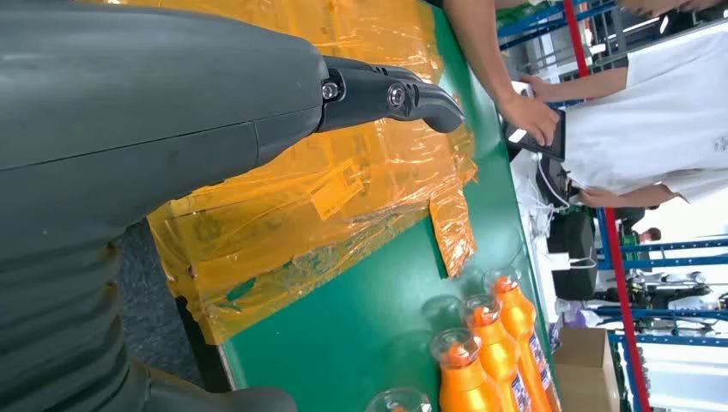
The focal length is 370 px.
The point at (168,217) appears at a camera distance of 235 millimeters.
